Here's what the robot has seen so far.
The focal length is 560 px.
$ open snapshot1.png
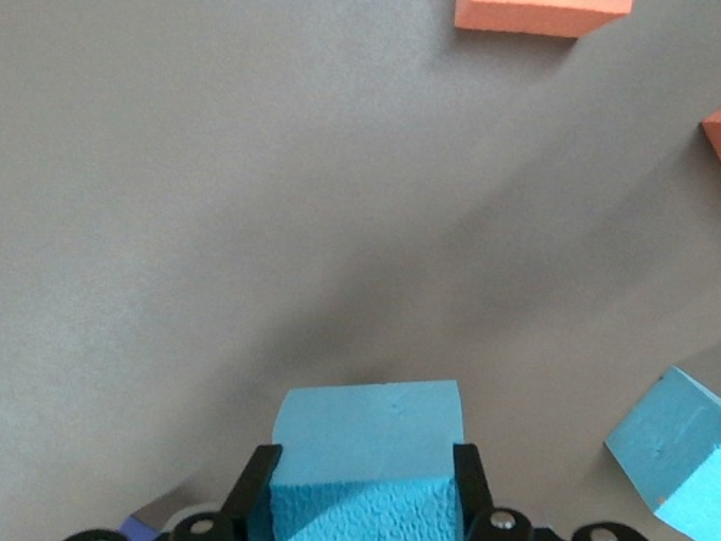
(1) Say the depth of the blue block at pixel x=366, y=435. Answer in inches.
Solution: 6.0 inches
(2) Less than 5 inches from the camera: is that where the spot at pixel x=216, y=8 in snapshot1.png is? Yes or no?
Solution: No
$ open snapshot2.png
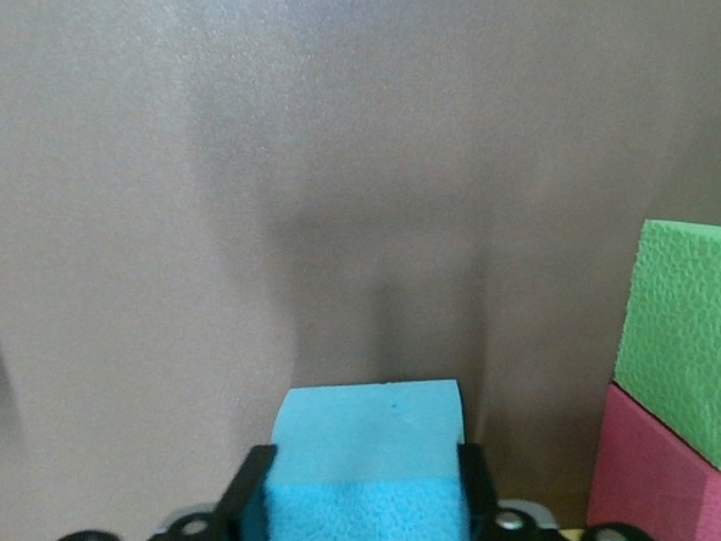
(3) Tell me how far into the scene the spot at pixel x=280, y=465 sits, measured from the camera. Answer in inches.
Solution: 5.8 inches
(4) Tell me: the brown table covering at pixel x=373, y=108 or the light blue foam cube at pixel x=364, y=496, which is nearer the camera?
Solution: The light blue foam cube
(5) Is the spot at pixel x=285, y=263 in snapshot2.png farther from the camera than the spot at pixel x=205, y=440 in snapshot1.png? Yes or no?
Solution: No
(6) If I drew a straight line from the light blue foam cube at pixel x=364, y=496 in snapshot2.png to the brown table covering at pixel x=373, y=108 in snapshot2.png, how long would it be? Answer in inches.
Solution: 4.5 inches
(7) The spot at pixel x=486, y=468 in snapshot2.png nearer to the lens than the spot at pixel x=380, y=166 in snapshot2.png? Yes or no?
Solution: Yes
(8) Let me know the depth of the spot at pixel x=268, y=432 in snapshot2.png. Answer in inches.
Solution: 7.9 inches
